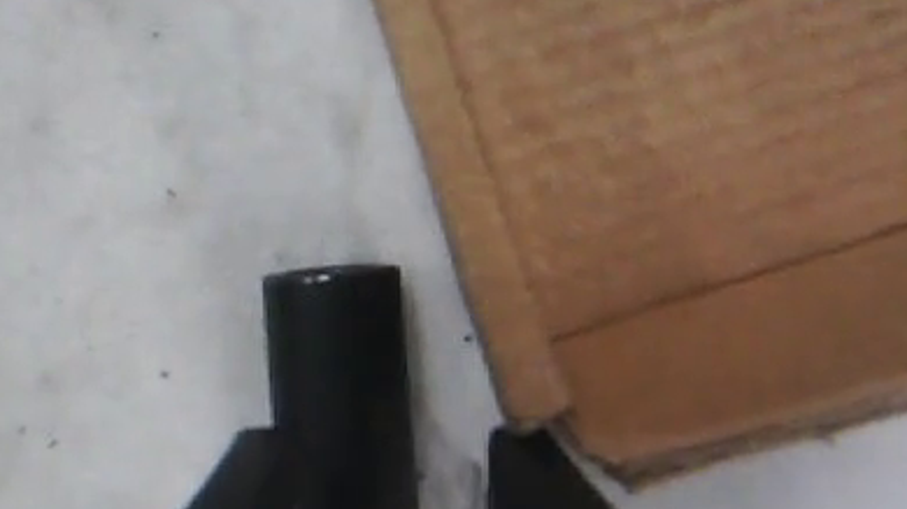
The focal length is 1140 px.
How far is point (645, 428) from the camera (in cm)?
12.1
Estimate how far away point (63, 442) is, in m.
0.148
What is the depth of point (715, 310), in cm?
15.0
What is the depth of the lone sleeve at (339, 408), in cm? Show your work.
Real size: about 1.7 cm
Edge pixels: (273, 414), (412, 403)
Size in the image = sqrt((412 - 273)^2 + (414 - 403)^2) = 139 px
Depth = focal length * real size / size in the image = 1140 * 1.7 / 139 = 13.9 cm
